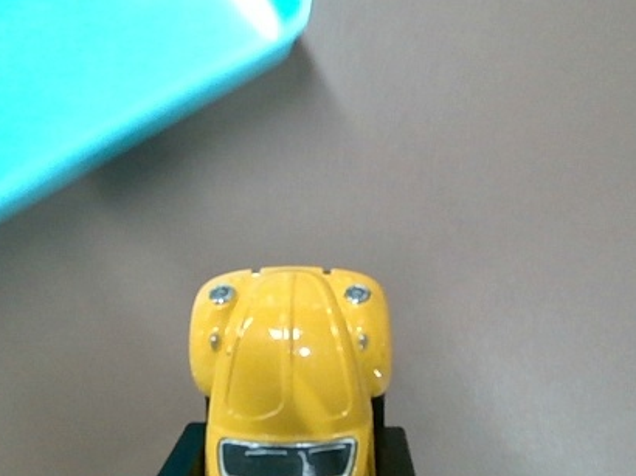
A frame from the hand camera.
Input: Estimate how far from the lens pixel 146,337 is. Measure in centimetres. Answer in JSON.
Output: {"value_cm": 35.2}
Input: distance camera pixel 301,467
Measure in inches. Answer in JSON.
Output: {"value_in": 5.2}
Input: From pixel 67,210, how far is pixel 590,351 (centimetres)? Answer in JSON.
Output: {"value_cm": 31.7}
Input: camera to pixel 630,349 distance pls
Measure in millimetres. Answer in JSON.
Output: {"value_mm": 357}
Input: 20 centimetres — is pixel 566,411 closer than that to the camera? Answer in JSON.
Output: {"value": false}
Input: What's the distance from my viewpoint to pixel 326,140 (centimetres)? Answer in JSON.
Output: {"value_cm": 33.7}
